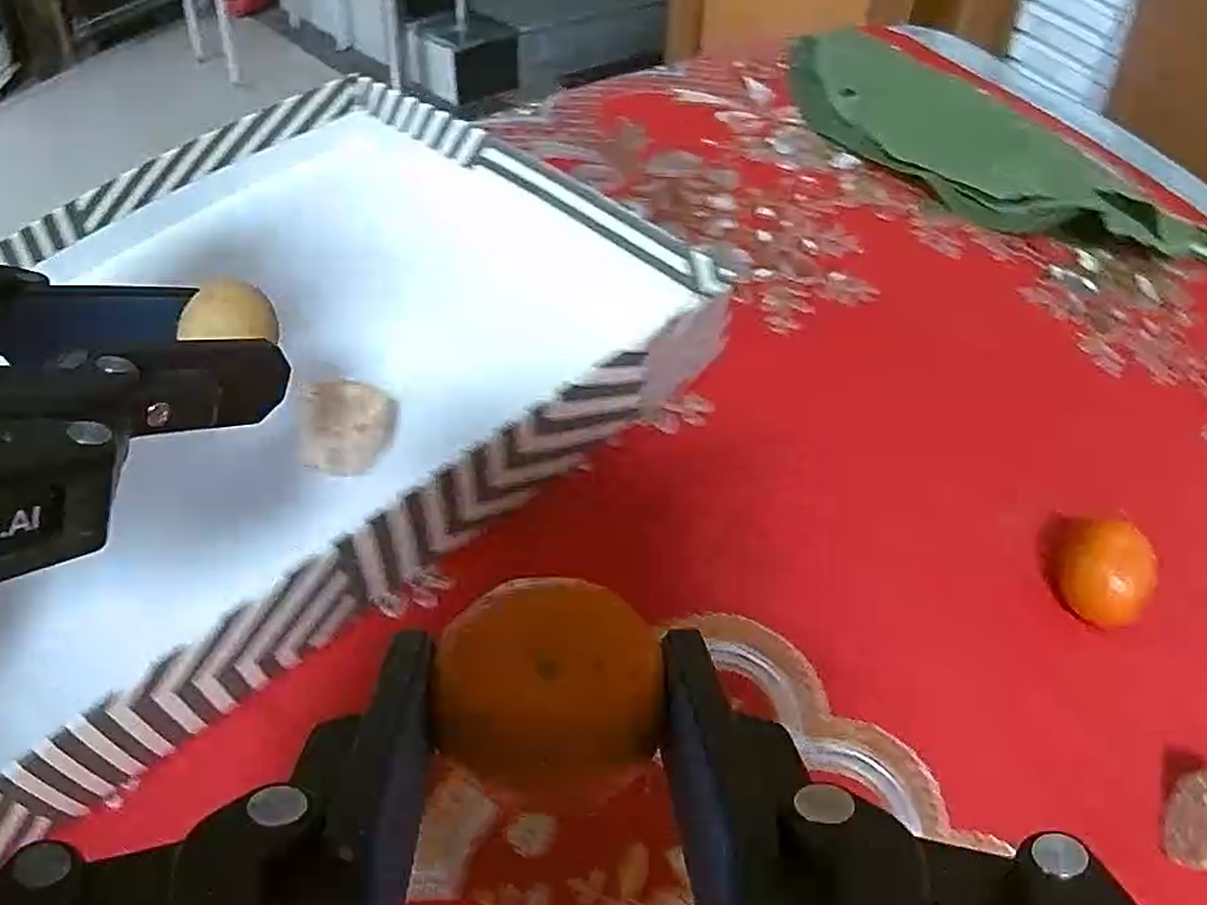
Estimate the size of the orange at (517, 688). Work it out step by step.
Real size ≈ 3.1 cm
Opposite edges: (433, 688), (660, 688)
Size in pixels = 660 - 433 = 227 px
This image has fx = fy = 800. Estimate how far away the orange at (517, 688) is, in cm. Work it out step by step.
Depth = focal length · real size / size in pixels = 800 · 3.1 / 227 = 10.9 cm
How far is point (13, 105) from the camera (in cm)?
228.6
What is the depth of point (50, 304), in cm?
14.9
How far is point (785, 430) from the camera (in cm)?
25.0
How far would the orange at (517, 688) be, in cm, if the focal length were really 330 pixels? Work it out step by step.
Depth = focal length · real size / size in pixels = 330 · 3.1 / 227 = 4.5 cm
